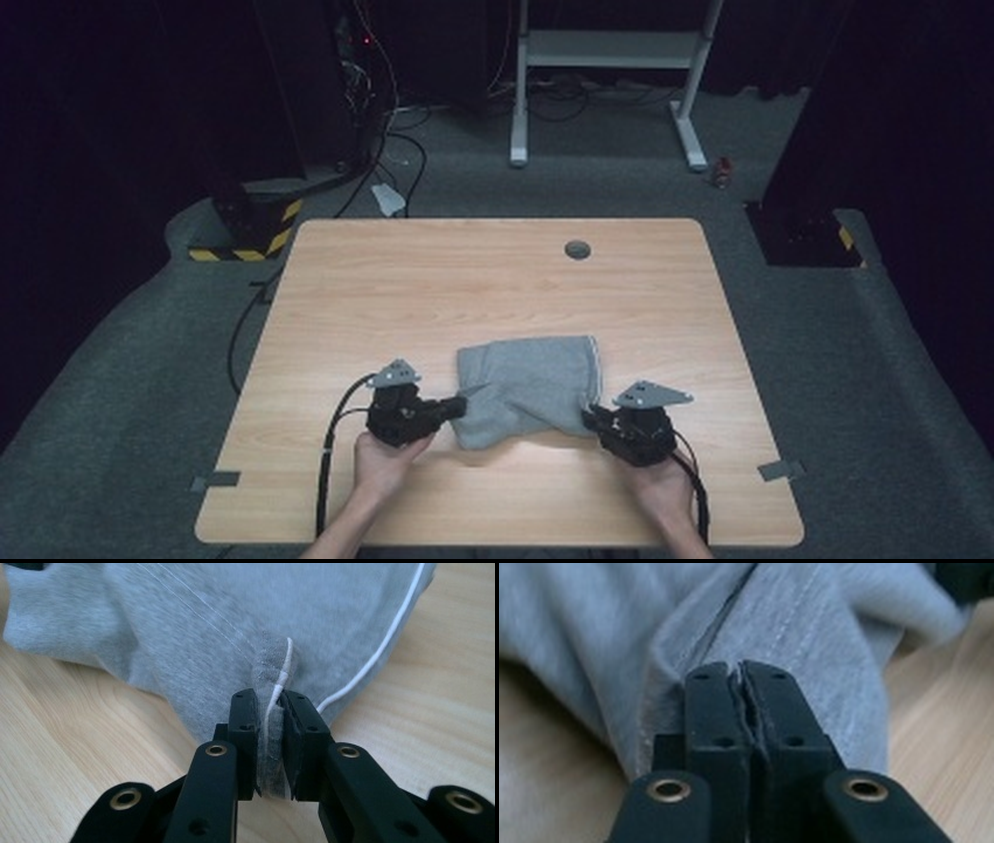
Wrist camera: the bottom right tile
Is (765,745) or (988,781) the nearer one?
(765,745)

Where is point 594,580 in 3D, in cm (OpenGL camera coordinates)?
(-4.8, 3.8, -15.9)

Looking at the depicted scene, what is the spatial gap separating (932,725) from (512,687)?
17.3cm

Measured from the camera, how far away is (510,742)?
14.0cm

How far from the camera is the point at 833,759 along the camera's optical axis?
80 mm

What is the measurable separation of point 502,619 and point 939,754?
7.00 inches

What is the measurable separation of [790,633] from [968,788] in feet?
0.380

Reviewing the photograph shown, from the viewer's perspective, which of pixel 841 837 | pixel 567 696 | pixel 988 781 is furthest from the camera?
pixel 988 781

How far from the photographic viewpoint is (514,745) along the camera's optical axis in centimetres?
14.0

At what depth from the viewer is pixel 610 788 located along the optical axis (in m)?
0.149

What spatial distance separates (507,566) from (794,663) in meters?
0.092

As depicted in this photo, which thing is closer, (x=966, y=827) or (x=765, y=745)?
(x=765, y=745)

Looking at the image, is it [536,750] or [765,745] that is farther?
[536,750]

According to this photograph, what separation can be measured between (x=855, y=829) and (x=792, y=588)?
4.43 inches

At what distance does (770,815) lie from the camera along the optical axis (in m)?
0.080

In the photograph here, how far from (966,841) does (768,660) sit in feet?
0.378

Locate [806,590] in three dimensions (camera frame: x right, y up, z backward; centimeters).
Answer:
(1.9, 3.6, -16.8)

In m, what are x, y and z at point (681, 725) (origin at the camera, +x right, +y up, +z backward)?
(-0.013, -0.004, -0.104)

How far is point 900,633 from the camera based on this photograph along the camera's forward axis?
0.217 meters

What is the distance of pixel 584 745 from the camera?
5.95 inches

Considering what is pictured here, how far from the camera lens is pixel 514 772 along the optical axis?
0.137 metres

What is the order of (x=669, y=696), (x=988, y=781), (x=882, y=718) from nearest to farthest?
(x=669, y=696) → (x=882, y=718) → (x=988, y=781)

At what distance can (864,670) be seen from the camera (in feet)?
0.538
